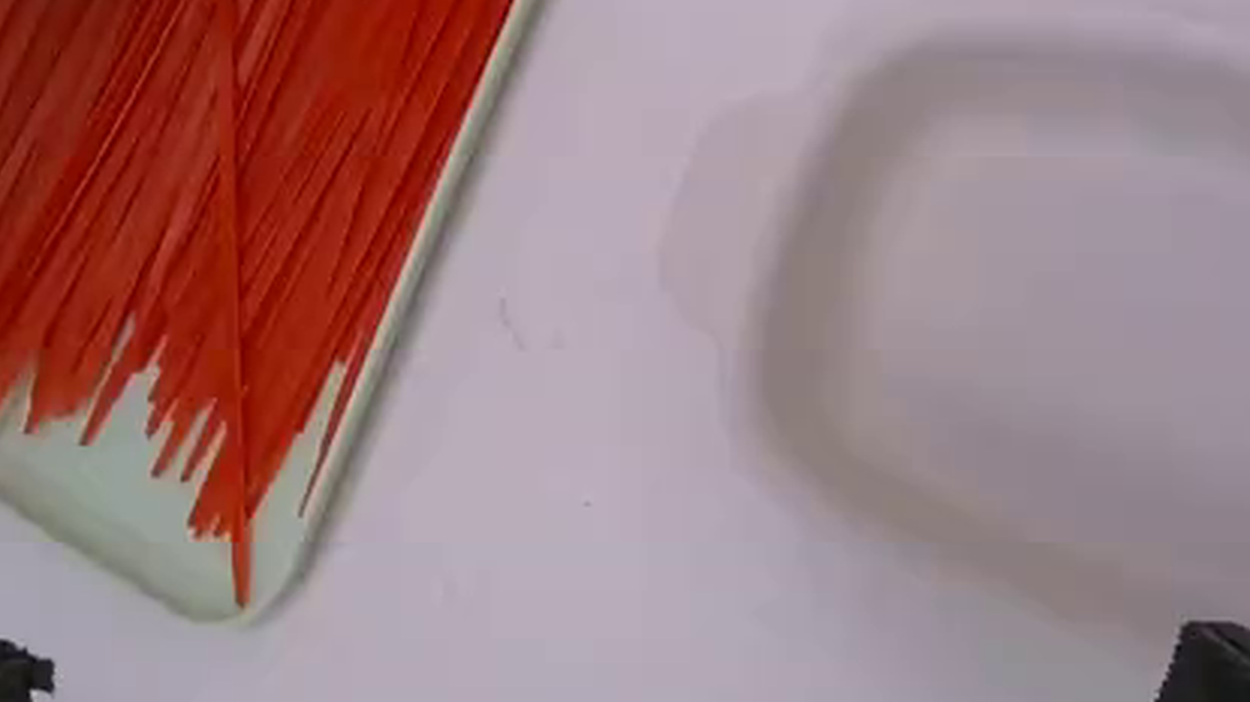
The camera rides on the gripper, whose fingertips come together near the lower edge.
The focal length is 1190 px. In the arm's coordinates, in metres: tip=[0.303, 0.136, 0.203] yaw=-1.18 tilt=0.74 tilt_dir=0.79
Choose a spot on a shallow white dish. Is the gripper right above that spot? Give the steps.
Shallow white dish: at (1140, 347)
Where the gripper would land: (912, 574)
Gap right in the image ≈ 0.061 m
Gap up in the image ≈ 0.057 m
Image right, in the arm's axes = (cos(yaw), sin(yaw)) = (cos(-1.18), sin(-1.18)) = (0.381, -0.925)
Image up, in the arm's axes = (-sin(yaw), cos(yaw)) = (0.925, 0.381)
Move = gap right × image right + gap up × image up = 0.061 × (0.381, -0.925) + 0.057 × (0.925, 0.381) = (0.076, -0.035) m
Target = tip + move = (0.303, 0.136) + (0.076, -0.035) = (0.379, 0.101) m
Length of the move = √(0.076² + (-0.035)²) = 0.084 m
Lined up (within 0.02 m)? 0.084 ≥ 0.02, so no
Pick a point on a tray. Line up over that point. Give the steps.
Tray: at (79, 507)
Where the gripper would land: (912, 574)
Gap right in the image ≈ -0.278 m
Gap up in the image ≈ 0.021 m
Image right, in the arm's axes = (cos(yaw), sin(yaw)) = (cos(-1.18), sin(-1.18)) = (0.381, -0.925)
Image up, in the arm's axes = (-sin(yaw), cos(yaw)) = (0.925, 0.381)
Move = gap right × image right + gap up × image up = -0.278 × (0.381, -0.925) + 0.021 × (0.925, 0.381) = (-0.086, 0.265) m
Target = tip + move = (0.303, 0.136) + (-0.086, 0.265) = (0.217, 0.401) m
Length of the move = √((-0.086)² + 0.265²) = 0.279 m
Already lined up (within 0.02 m)? 0.279 ≥ 0.02, so no
